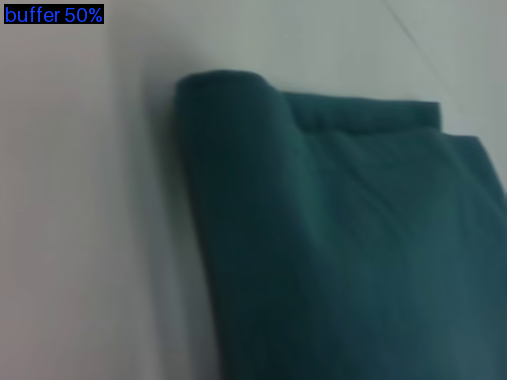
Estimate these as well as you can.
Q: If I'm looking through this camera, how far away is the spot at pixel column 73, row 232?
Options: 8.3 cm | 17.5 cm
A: 17.5 cm
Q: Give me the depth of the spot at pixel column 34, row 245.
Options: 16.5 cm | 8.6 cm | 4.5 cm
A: 16.5 cm
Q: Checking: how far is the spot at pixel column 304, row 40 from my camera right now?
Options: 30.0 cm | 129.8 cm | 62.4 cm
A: 30.0 cm
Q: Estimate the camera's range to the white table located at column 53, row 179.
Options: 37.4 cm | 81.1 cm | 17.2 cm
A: 17.2 cm
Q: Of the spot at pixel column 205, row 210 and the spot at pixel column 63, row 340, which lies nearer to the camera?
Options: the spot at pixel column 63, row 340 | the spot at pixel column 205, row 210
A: the spot at pixel column 63, row 340
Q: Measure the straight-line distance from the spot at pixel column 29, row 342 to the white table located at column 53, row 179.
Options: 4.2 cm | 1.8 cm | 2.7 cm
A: 4.2 cm
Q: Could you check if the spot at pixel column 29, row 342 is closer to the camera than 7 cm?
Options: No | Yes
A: No
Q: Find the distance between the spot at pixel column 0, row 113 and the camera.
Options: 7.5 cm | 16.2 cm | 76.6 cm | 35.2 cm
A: 16.2 cm
